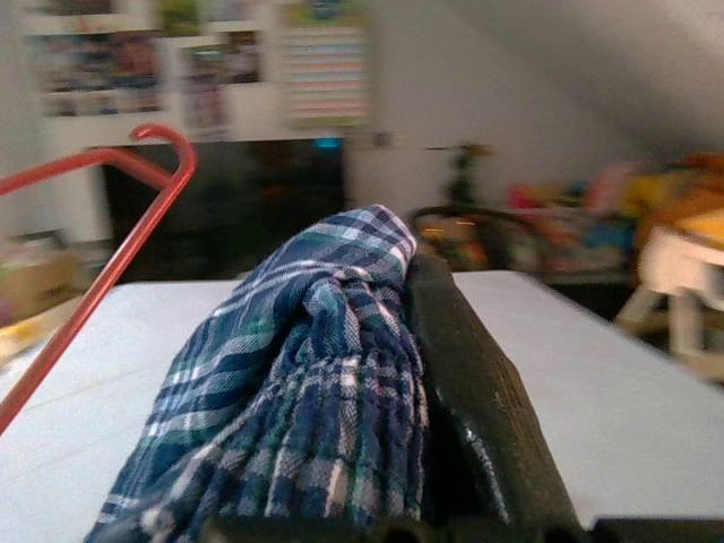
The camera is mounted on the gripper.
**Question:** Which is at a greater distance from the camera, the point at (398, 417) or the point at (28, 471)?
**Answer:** point at (28, 471)

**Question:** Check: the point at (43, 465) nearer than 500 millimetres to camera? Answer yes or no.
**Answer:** yes

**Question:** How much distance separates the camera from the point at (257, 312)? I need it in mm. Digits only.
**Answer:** 74

